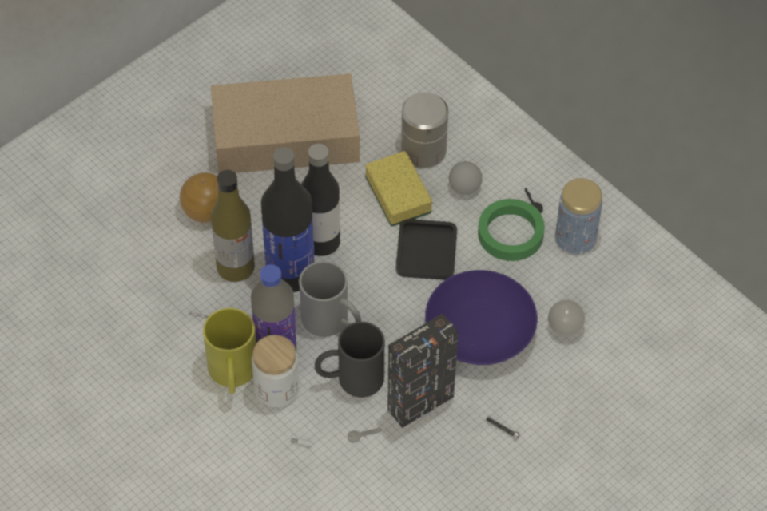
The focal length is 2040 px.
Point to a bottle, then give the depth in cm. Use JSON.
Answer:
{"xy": [232, 231], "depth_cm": 305.1}

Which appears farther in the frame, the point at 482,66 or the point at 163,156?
the point at 482,66

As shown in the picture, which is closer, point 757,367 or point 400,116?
point 757,367

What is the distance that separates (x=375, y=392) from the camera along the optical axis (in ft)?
10.01

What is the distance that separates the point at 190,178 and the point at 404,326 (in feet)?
1.35

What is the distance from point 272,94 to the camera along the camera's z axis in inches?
129.39

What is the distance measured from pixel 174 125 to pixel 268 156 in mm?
185

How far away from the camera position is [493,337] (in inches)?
122.27

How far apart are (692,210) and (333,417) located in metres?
1.31

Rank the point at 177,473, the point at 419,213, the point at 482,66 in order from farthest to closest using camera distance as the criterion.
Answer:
the point at 482,66 > the point at 419,213 > the point at 177,473

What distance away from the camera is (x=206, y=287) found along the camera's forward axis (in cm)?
315.9

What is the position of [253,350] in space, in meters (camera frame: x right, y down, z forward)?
(-0.189, 0.138, 2.972)

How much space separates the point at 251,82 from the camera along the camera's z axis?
3300mm

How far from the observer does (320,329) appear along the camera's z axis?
3.09 meters

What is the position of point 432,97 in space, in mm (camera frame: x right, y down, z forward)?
(78, -251, 3233)

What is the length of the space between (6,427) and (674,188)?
163.6cm

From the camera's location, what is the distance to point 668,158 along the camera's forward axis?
163.88 inches

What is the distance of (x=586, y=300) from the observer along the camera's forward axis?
3.15 metres

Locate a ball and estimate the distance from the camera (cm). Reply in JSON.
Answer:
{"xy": [566, 318], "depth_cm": 306.9}
